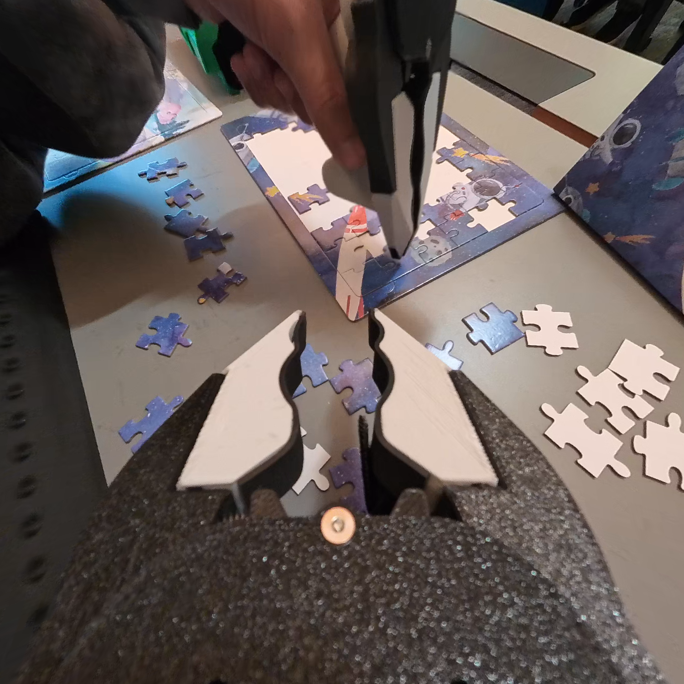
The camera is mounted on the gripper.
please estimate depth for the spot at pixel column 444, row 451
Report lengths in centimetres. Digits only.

6.9

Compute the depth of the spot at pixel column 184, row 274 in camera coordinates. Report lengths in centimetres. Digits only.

24.1

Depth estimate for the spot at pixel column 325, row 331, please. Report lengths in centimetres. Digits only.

20.9

